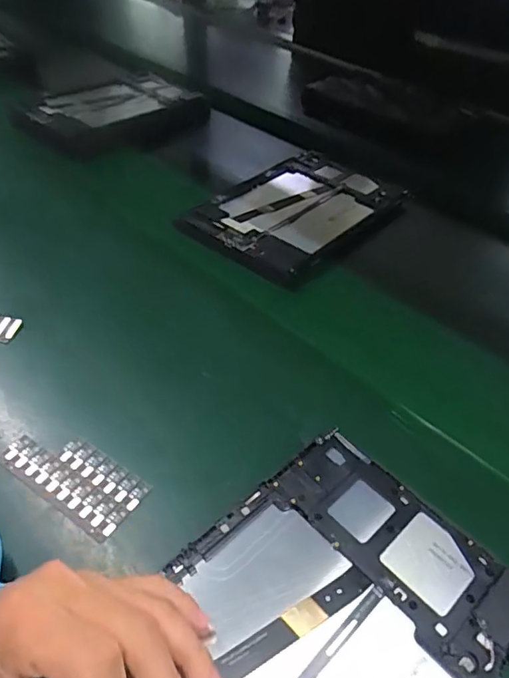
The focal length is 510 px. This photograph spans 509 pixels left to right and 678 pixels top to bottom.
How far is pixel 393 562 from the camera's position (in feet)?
0.871

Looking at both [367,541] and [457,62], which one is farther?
[457,62]

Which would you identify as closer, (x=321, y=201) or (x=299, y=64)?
(x=321, y=201)

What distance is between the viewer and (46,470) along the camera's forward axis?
327mm

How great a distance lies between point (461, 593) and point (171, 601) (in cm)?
14.8

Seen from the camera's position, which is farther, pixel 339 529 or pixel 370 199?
pixel 370 199

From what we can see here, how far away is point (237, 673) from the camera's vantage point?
231 mm

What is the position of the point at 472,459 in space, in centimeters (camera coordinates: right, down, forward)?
(14.7, 8.2, 33.6)

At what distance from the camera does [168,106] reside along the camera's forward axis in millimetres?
777

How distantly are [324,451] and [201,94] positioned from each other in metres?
0.633

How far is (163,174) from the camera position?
2.307 ft

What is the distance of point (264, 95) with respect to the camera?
117.9 centimetres

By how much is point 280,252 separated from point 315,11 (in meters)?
0.758

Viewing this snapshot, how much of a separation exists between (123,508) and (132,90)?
66.7cm

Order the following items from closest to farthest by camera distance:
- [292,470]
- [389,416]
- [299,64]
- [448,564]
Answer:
[448,564], [292,470], [389,416], [299,64]

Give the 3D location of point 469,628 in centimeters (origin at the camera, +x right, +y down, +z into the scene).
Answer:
(10.7, 14.4, 24.3)

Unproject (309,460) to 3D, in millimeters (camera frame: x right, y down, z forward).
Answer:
(34, 75, 308)

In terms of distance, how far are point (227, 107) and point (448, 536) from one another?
2.350ft

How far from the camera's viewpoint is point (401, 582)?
25.7 cm

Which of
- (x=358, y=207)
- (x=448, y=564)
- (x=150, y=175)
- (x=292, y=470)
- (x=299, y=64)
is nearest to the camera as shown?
(x=448, y=564)

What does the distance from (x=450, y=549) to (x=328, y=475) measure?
7.8 cm

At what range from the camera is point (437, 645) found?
239 millimetres

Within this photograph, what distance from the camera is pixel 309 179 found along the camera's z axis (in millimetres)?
614
